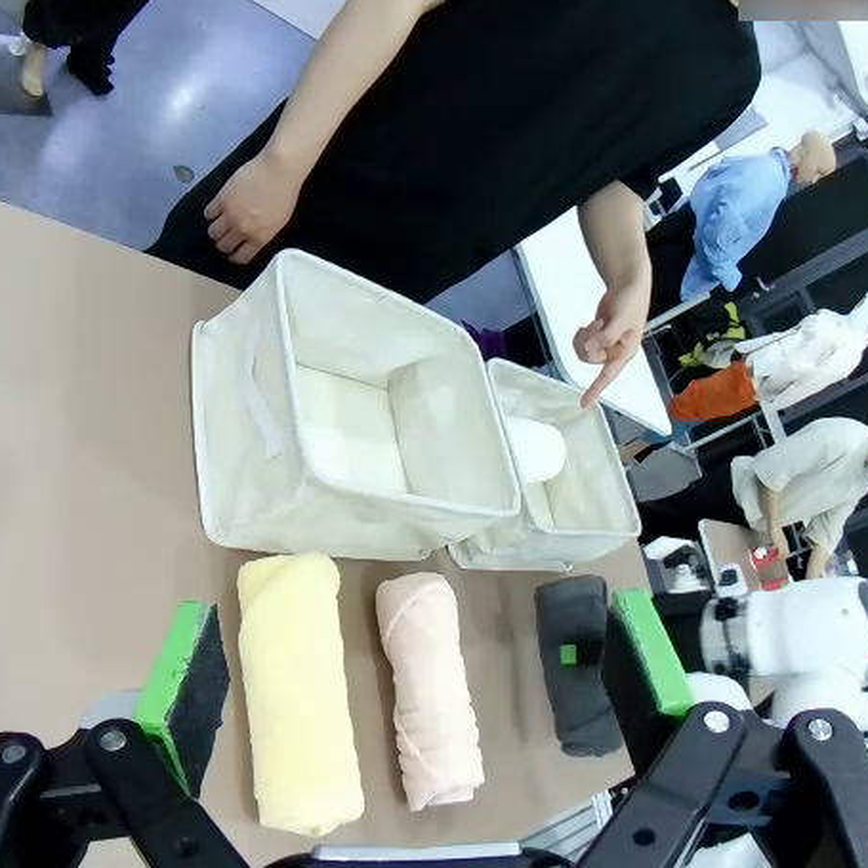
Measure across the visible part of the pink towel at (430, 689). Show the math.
Real size ≈ 6.5 cm
Edge pixels: (395, 695), (467, 684)
Size in the image = √((467 - 395)² + (695 - 684)²) = 73 px
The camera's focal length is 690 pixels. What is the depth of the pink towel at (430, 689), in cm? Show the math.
Distance = focal length × real size / size in the image = 690 × 6.5 / 73 = 61.4 cm
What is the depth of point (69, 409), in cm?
49.5
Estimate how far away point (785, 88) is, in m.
4.106
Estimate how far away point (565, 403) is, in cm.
94.7
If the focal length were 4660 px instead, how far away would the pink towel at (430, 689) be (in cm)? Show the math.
Distance = focal length × real size / size in the image = 4660 × 6.5 / 73 = 414.9 cm
